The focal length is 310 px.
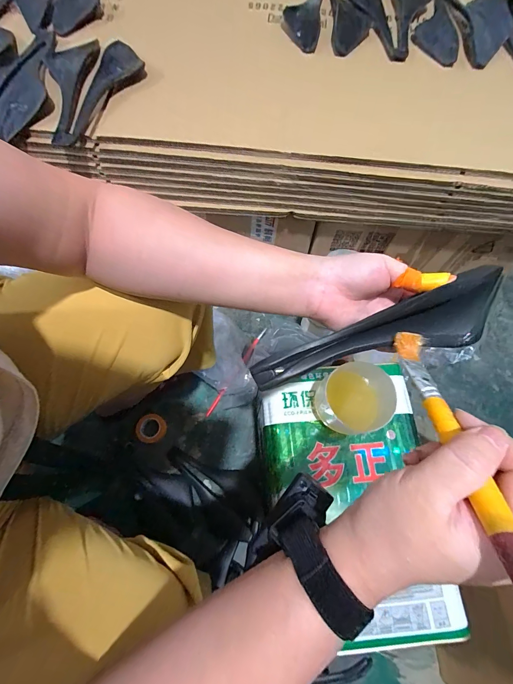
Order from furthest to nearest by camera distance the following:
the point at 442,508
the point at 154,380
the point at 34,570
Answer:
the point at 154,380
the point at 34,570
the point at 442,508

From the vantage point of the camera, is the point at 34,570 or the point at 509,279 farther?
the point at 509,279

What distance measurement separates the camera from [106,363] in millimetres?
350

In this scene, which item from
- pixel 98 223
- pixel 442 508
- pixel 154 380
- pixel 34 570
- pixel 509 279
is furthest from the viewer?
pixel 509 279

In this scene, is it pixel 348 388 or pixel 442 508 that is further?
pixel 348 388

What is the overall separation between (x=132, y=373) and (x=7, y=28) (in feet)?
1.986

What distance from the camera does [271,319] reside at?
0.760m

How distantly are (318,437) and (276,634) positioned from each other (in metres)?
0.295

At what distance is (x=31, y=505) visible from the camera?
0.347 m

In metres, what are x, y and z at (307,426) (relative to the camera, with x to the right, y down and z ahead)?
(0.075, 0.125, 0.454)

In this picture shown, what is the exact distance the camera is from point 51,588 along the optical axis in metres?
0.265

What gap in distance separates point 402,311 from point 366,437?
0.796ft

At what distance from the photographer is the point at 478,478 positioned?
152 mm

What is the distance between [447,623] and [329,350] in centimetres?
37.4

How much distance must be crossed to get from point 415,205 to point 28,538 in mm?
641

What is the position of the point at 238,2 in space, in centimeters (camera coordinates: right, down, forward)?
(-3.2, -61.3, 55.4)

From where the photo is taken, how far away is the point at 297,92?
1.771 ft

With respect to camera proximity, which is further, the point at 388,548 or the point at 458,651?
the point at 458,651

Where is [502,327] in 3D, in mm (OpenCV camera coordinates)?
(637, -38, 794)

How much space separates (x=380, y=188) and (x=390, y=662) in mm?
795

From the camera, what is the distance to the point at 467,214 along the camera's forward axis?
0.470 meters

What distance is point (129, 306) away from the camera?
0.328 meters

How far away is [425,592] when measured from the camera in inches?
14.93
